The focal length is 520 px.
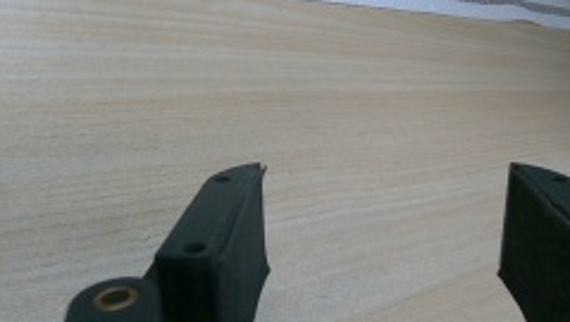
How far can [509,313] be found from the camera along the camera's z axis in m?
0.17

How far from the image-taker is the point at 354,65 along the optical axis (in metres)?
0.22

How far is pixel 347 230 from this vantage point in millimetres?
160

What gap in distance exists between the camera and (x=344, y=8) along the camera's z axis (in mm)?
242

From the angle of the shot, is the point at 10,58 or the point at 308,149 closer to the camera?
the point at 10,58

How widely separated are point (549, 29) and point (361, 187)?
0.827ft

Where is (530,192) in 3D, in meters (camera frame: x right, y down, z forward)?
(0.044, 0.005, 0.087)

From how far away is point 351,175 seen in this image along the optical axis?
0.578ft

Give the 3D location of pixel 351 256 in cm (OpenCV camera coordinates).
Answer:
(2.0, 2.9, 15.5)

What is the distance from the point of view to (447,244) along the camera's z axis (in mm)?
173

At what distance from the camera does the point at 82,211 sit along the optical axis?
13.1cm

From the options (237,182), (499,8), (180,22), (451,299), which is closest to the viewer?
(237,182)

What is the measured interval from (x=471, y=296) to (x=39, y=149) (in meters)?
0.13

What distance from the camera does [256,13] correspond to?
21.0cm

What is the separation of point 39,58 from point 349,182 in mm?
99

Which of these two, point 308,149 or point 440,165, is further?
point 440,165

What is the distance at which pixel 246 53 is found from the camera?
19.3 centimetres

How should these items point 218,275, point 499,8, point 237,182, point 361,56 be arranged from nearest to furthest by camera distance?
point 218,275 < point 237,182 < point 361,56 < point 499,8

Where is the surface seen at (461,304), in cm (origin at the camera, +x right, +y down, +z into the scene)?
(5.6, 4.6, 16.0)

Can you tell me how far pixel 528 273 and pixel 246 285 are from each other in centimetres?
5.0

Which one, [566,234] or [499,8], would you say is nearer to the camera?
[566,234]

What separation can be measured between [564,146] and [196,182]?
0.20 m

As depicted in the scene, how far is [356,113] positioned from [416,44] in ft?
0.25
